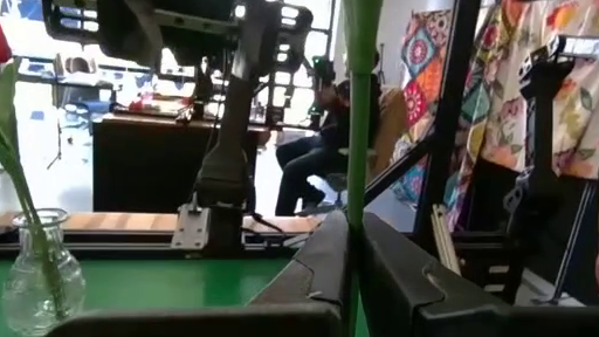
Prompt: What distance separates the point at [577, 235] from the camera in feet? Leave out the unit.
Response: 6.9

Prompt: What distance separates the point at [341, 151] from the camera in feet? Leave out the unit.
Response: 9.0

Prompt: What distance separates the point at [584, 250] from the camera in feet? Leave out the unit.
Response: 6.8

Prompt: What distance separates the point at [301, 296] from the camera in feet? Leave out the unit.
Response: 0.2

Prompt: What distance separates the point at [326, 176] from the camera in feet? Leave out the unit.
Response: 9.3

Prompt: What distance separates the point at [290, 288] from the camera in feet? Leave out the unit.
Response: 0.2

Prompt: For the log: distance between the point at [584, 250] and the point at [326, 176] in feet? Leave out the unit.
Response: 5.5

